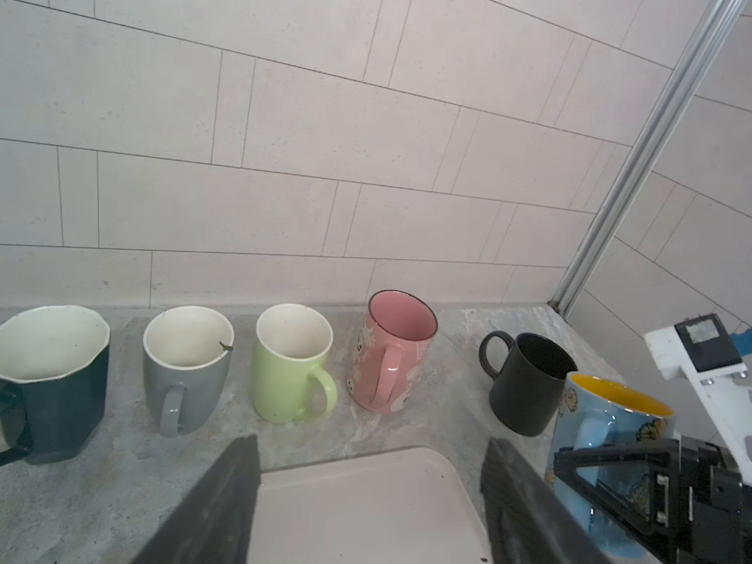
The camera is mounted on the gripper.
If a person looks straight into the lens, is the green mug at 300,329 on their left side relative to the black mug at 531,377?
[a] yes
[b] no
[b]
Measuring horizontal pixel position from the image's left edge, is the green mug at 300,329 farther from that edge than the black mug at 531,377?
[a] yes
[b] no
[b]
